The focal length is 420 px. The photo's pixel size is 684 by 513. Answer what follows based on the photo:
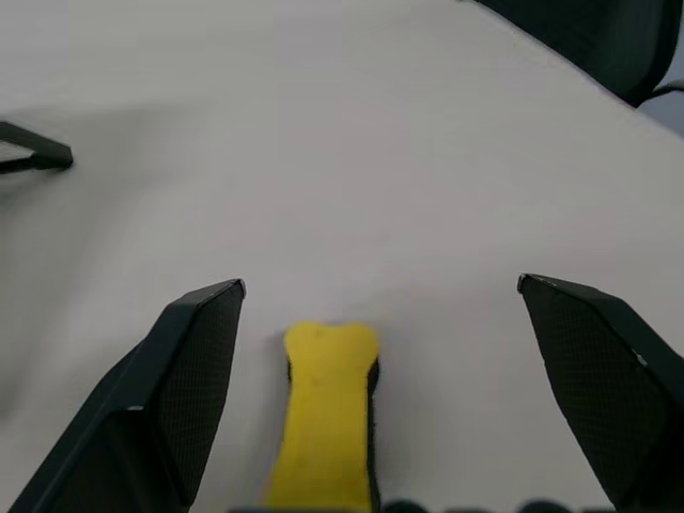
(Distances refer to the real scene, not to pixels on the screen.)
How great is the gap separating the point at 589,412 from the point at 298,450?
7.4cm

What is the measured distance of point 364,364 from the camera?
0.430ft

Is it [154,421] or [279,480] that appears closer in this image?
[154,421]

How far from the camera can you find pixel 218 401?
0.278ft

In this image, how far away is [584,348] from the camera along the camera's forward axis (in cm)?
7.7

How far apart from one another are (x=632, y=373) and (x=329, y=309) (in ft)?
0.35

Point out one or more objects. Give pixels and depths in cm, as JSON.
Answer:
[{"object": "eraser", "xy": [321, 412], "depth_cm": 12.3}]

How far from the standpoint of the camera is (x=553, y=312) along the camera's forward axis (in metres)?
0.09

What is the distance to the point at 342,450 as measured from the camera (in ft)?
0.38

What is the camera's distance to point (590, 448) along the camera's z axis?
7.6 cm

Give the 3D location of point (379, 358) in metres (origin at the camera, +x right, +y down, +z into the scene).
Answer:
(0.015, 0.035, 0.145)

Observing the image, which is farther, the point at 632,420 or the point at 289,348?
the point at 289,348

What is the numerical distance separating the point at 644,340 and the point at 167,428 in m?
0.08

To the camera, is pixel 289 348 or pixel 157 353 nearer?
pixel 157 353

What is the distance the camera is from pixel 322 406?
0.407 ft

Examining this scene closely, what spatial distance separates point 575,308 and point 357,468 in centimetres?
7.0

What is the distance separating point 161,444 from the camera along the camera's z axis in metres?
0.06

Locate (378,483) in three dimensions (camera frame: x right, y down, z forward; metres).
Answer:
(0.012, 0.067, 0.122)
